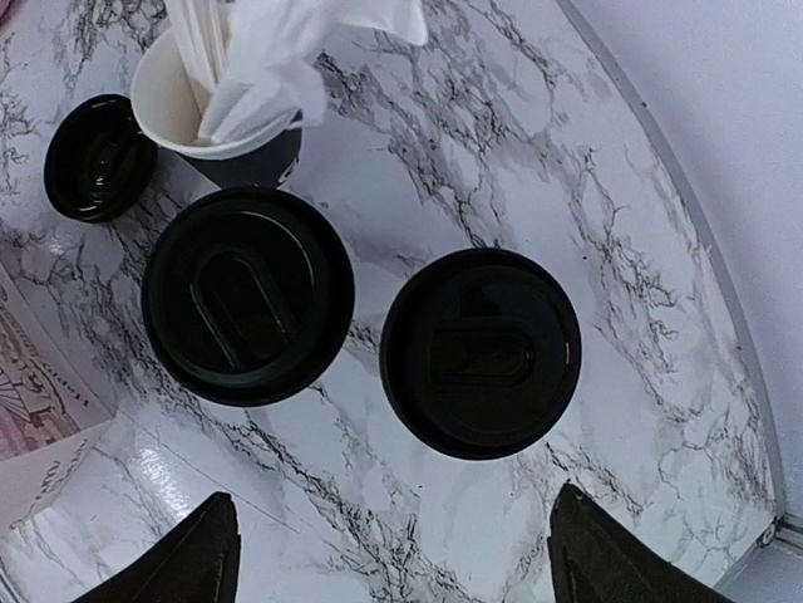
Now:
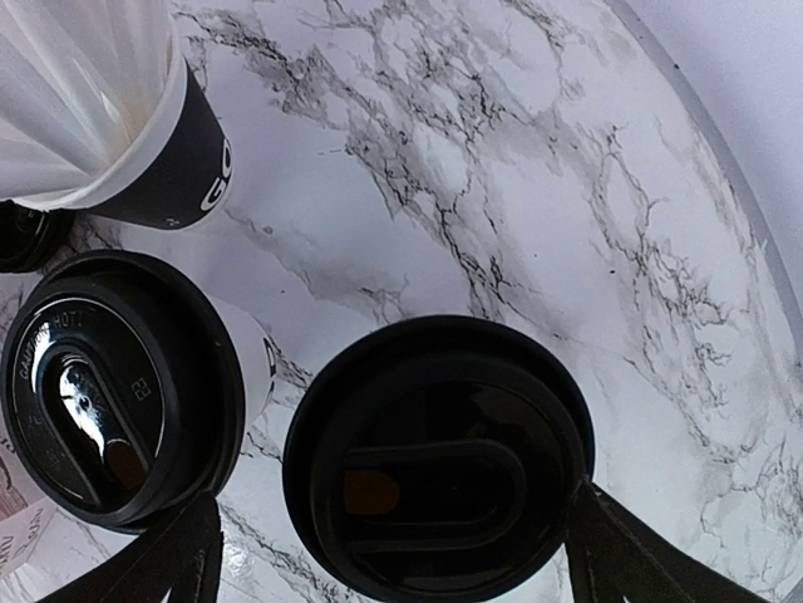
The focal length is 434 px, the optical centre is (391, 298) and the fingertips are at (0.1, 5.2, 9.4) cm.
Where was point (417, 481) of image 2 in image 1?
[478, 347]
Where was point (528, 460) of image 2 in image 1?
[544, 334]
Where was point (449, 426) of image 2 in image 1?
[497, 311]
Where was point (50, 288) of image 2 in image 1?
[207, 207]
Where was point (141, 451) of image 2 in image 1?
[286, 324]
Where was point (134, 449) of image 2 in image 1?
[279, 324]
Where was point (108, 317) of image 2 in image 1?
[267, 223]
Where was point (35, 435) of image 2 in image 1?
[178, 320]
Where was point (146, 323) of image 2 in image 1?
[302, 226]
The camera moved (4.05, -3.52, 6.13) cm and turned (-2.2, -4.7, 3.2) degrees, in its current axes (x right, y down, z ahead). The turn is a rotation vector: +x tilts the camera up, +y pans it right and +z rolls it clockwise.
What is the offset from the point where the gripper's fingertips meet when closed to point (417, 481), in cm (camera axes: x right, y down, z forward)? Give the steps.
In image 1: (478, 347)
Lens distortion: small
Corrected for the turn = (478, 347) rotated by (2.2, 4.7, -3.2) degrees = (518, 325)
Parallax in y = 325 − 481 = -156 px
Pixels from centre = 325 − 298 = 27 px
Depth = (focal length × move down − pixels from centre × move ahead) / parallax = (434 × (-3.52) − 27 × 6.13) / (-156) = (-1527.68 − 165.51) / (-156) = -1693.19 / (-156) = 10.9 cm
Right of the camera ≈ 0.7 cm
Down from the camera ≈ 4.9 cm
Offset = (right, down, depth) − fingertips = (0.7, 4.9, 10.9) − (0.1, 5.2, 9.4) = (0.6, -0.3, 1.5) cm
Is that point where the fingertips would close? no
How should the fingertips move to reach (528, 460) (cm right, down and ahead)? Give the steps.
In image 1: (544, 334)
Lens distortion: significant, but it mostly cancels in the depth
Corrected for the turn = (544, 334) rotated by (2.2, 4.7, -3.2) degrees = (586, 308)
Parallax in y = 308 − 460 = -152 px
Pixels from centre = 308 − 298 = 10 px
Depth = (focal length × move down − pixels from centre × move ahead) / parallax = (434 × (-3.52) − 10 × 6.13) / (-152) = (-1527.68 − 61.3) / (-152) = -1588.98 / (-152) = 10.5 cm
Right of the camera ≈ 3.6 cm
Down from the camera ≈ 4.3 cm
Offset = (right, down, depth) − fingertips = (3.6, 4.3, 10.5) − (0.1, 5.2, 9.4) = (3.5, -0.9, 1.1) cm
Is that point where the fingertips would close? maybe
